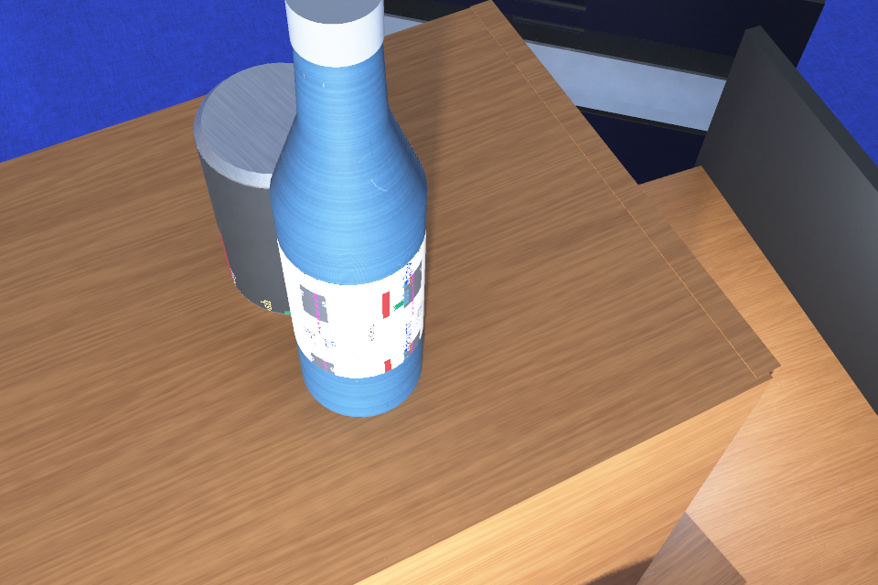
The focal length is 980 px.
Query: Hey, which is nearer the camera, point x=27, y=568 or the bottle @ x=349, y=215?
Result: the bottle @ x=349, y=215
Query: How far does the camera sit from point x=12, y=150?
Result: 217.5 cm
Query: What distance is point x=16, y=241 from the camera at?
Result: 52.4 cm
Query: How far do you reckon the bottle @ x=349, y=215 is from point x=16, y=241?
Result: 26.1 cm
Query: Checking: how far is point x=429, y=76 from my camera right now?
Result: 60.0 cm
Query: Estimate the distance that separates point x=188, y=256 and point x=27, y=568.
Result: 17.4 cm
